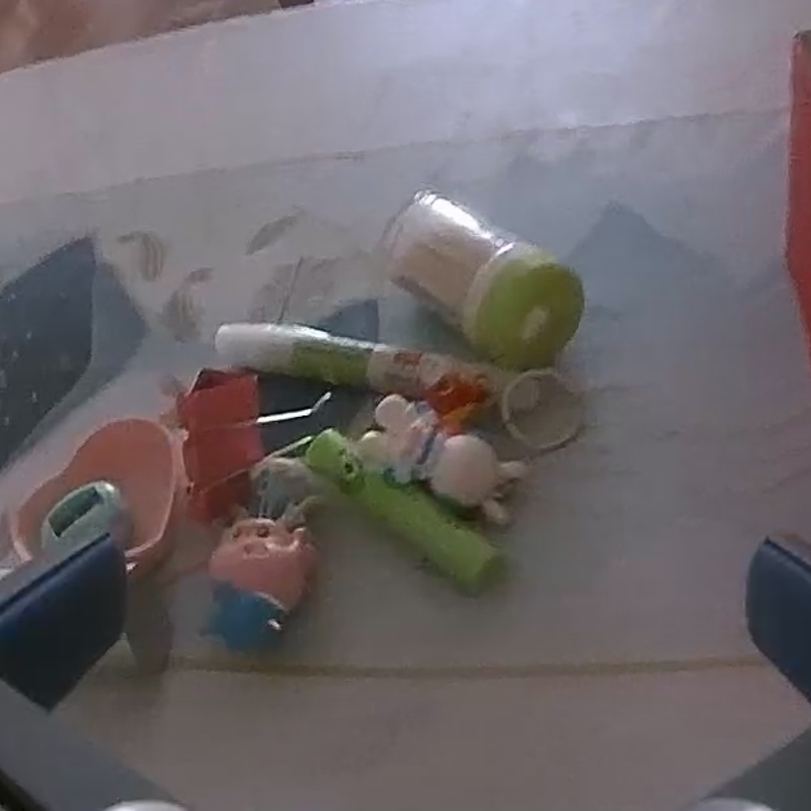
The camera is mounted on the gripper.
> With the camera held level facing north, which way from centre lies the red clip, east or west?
west
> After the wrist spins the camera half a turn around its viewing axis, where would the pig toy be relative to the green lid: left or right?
right
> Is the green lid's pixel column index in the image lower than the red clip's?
no
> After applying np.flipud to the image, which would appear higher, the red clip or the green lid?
the red clip
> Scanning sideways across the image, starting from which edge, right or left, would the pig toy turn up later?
right
